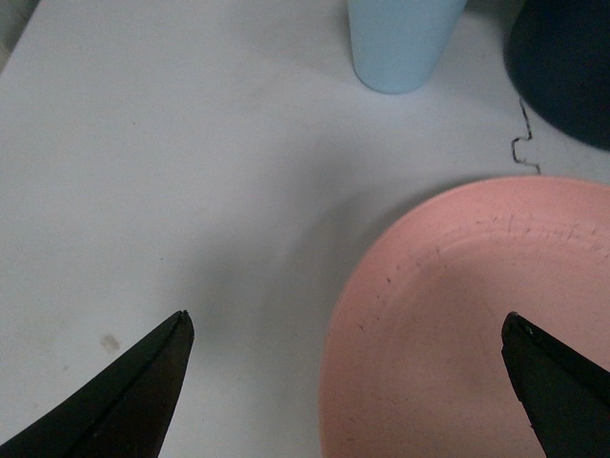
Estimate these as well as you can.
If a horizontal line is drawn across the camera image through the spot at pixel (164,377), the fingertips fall above it.
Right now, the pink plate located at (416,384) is 119 mm from the gripper tips.
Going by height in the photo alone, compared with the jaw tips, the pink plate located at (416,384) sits lower.
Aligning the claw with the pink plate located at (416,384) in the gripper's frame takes 49 mm to the right and 95 mm down.
